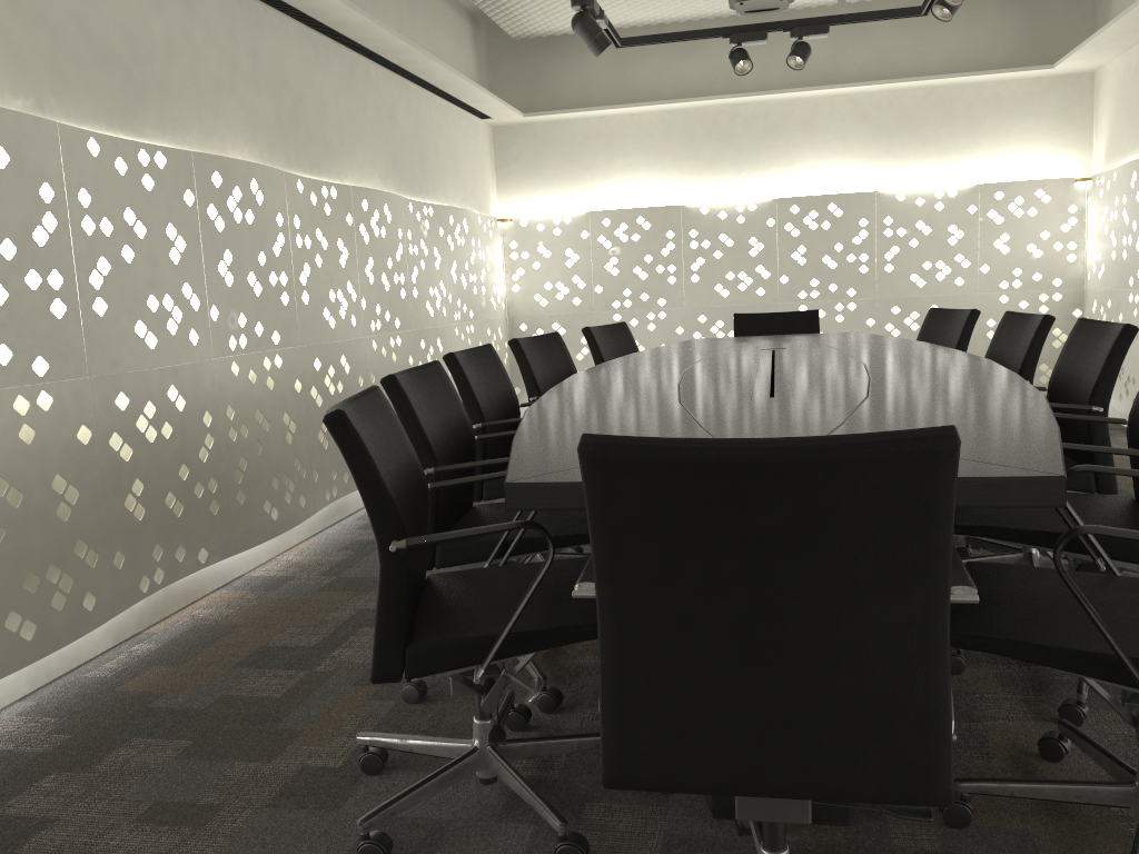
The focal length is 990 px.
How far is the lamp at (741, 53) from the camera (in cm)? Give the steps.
Edges: (746, 32), (746, 75)
Real size ~ 20.4 cm
Apparent size = 75 - 32 = 43 px
Distance = focal length * real size / apparent size = 990 * 20.4 / 43 = 469.7 cm
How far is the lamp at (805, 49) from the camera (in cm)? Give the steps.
Edges: (825, 24), (792, 69)
Real size ~ 26.3 cm
Apparent size = sqrt((825 - 792)**2 + (69 - 24)**2) = 56 px
Distance = focal length * real size / apparent size = 990 * 26.3 / 56 = 464.9 cm
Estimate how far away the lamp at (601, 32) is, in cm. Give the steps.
Edges: (599, 11), (599, 55)
Real size ~ 18.6 cm
Apparent size = 55 - 11 = 44 px
Distance = focal length * real size / apparent size = 990 * 18.6 / 44 = 418.5 cm
